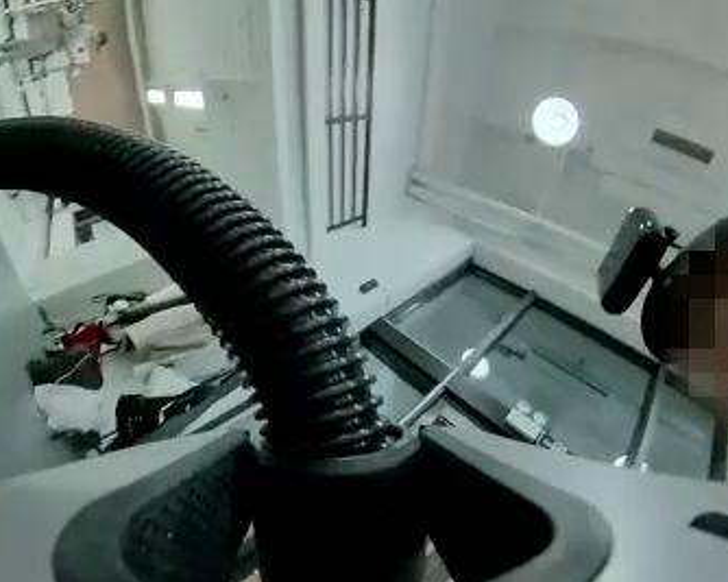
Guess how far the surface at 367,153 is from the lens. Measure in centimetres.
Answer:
About 389.3 cm
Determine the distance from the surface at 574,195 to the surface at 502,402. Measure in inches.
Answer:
About 117.0 in
